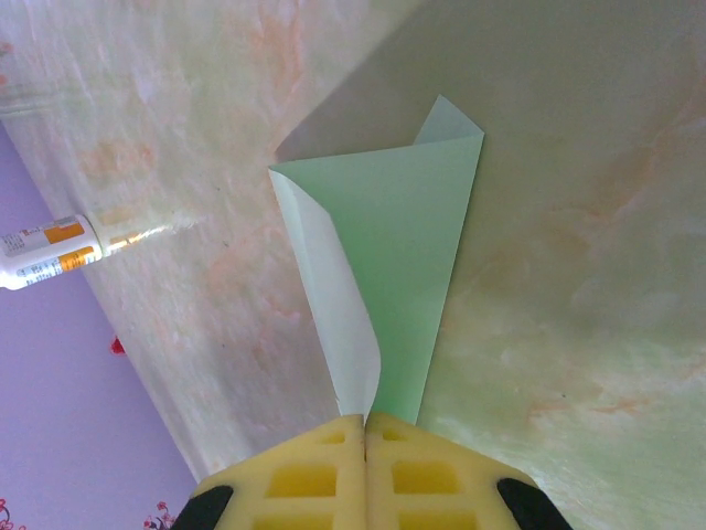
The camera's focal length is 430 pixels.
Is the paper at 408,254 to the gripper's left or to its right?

Right

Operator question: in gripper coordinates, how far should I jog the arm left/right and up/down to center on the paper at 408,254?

0.5 in right / 1.1 in up

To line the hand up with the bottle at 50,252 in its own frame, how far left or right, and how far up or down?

11.6 in left / 3.4 in down

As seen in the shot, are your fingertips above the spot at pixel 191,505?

Yes

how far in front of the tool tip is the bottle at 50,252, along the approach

12.0 in

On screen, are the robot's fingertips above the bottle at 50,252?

No

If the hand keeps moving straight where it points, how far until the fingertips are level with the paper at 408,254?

1.4 in

